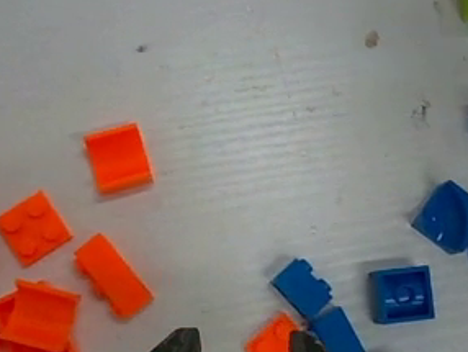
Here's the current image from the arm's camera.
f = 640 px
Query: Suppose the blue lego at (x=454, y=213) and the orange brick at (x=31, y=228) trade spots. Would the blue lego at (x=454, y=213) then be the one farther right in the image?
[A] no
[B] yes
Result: A
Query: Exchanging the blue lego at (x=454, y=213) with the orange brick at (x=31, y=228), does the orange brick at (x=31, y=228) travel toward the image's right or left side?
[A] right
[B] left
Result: A
